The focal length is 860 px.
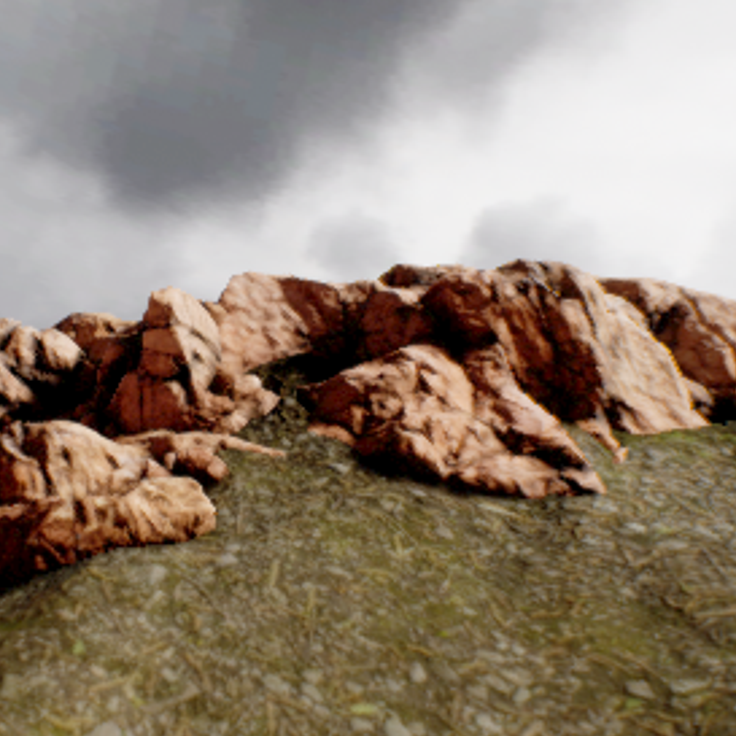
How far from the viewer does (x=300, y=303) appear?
2340 inches

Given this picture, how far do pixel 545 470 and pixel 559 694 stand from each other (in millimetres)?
18156

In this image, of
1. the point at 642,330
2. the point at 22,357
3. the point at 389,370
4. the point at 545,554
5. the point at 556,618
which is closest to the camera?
the point at 556,618

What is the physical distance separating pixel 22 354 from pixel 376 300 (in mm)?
23573

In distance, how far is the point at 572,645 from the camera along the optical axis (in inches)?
1291

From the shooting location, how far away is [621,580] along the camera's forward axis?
37.9 m

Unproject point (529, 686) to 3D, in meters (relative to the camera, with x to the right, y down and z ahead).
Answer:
(5.13, 10.66, 30.27)

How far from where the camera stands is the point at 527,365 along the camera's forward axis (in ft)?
180

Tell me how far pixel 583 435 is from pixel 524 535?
43.7ft

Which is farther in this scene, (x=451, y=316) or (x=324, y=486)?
(x=451, y=316)

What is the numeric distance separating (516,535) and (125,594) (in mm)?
19040

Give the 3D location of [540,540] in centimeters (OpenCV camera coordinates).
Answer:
(748, 791, 4129)

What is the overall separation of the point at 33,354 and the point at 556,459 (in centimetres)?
3338

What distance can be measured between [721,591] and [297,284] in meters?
33.4

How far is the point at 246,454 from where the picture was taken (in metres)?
44.9

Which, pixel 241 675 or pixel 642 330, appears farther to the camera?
pixel 642 330

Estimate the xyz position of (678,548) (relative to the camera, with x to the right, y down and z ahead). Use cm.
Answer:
(1317, 799, 4093)

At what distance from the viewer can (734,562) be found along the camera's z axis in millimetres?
39395

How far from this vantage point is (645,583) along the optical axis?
37749 mm

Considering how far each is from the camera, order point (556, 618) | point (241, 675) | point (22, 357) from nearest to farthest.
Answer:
point (241, 675) < point (556, 618) < point (22, 357)

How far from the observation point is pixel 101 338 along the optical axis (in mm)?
60525

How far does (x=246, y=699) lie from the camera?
26.6 meters

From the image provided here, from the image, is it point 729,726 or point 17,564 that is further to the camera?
point 17,564
